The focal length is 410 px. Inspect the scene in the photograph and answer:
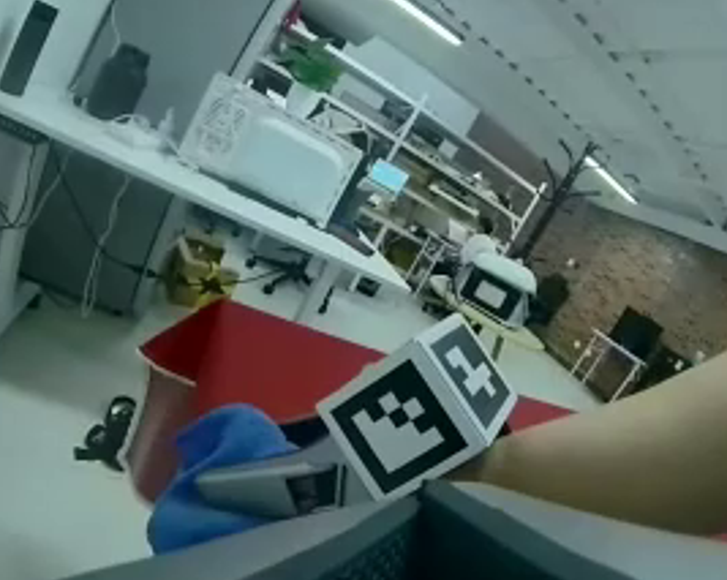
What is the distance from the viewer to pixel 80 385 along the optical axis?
1222 millimetres

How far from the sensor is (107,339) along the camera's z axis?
4.842 feet

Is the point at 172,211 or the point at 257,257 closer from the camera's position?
the point at 172,211

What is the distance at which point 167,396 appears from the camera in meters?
0.625

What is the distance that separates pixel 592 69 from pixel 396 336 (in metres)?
3.059

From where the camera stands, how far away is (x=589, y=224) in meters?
5.461

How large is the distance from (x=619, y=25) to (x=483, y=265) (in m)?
2.433

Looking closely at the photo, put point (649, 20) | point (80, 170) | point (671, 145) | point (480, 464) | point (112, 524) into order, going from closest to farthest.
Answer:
point (480, 464) < point (112, 524) < point (80, 170) < point (649, 20) < point (671, 145)

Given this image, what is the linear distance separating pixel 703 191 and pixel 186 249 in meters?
4.995

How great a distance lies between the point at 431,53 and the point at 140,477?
15.251ft

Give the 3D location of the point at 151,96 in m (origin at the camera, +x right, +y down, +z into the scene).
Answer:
(-0.774, -0.684, 1.344)

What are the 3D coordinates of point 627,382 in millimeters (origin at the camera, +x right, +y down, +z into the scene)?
(3116, 1125, 4215)

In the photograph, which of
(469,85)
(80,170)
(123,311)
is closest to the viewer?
(80,170)

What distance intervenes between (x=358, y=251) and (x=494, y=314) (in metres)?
0.742

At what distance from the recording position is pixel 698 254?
4.045 m

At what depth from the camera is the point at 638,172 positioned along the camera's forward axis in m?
4.220

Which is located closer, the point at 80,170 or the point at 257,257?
the point at 80,170

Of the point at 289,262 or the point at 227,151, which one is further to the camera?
the point at 289,262

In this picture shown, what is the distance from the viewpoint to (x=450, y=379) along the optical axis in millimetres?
194

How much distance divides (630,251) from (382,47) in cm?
408.6

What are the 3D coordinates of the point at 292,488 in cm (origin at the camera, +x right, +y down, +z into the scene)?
(-4.4, 11.8, 23.3)

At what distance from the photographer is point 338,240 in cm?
122.5

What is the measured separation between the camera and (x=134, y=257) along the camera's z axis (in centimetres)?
152.6
